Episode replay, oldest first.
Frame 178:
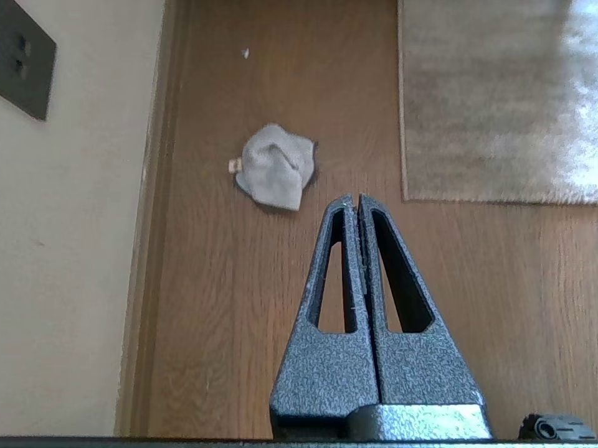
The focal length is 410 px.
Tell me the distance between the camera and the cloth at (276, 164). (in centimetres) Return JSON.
{"result_cm": 65.2}

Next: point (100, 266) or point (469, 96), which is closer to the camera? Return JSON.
{"result": "point (100, 266)"}

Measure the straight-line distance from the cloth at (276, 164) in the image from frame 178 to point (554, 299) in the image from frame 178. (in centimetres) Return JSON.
{"result_cm": 50.9}

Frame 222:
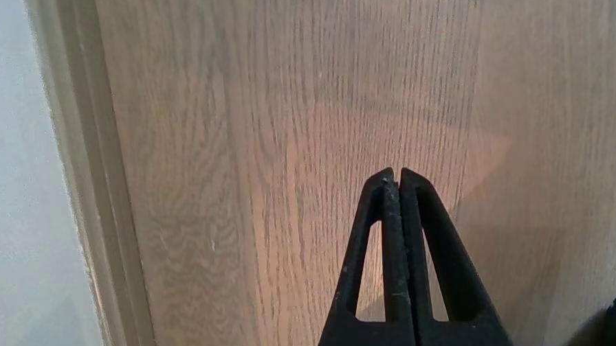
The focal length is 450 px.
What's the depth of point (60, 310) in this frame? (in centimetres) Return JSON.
{"result_cm": 43.6}

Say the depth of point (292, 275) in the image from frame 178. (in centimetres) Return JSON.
{"result_cm": 67.0}

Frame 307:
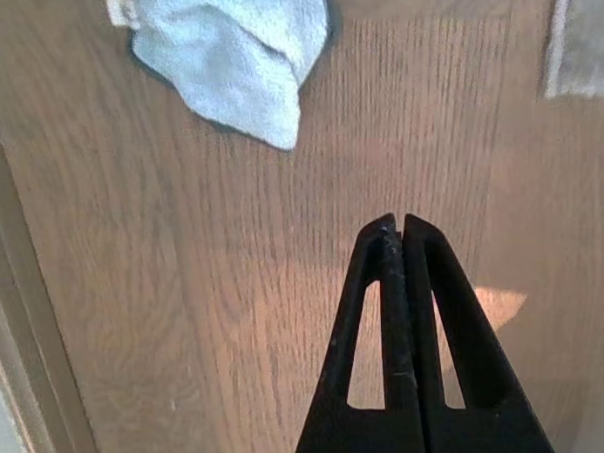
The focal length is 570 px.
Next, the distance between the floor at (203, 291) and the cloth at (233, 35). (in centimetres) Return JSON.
{"result_cm": 23.6}

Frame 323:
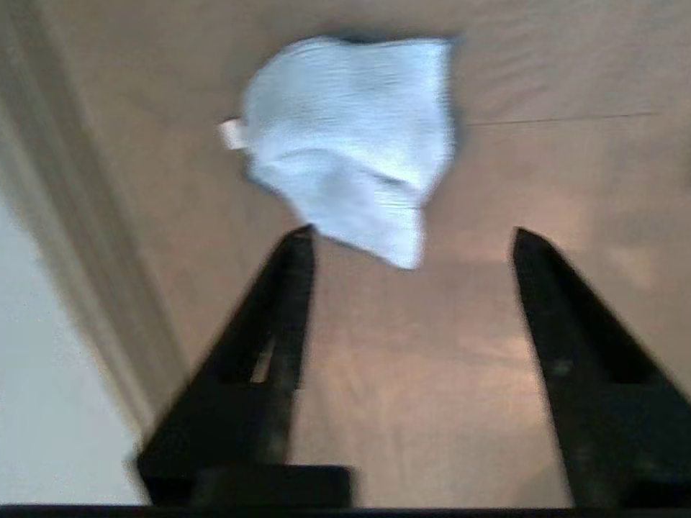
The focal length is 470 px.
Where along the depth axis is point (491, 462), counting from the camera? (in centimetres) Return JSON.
{"result_cm": 44.8}

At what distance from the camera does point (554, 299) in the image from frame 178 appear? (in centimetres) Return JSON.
{"result_cm": 64.5}

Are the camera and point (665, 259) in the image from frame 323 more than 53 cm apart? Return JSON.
{"result": false}

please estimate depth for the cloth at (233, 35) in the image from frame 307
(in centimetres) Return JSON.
{"result_cm": 34.1}

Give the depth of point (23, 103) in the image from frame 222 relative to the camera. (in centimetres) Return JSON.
{"result_cm": 39.0}

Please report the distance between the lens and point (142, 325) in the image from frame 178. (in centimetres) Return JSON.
{"result_cm": 61.0}

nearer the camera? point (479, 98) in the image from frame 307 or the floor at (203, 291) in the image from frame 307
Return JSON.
{"result": "point (479, 98) in the image from frame 307"}

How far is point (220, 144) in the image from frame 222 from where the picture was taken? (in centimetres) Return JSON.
{"result_cm": 49.5}

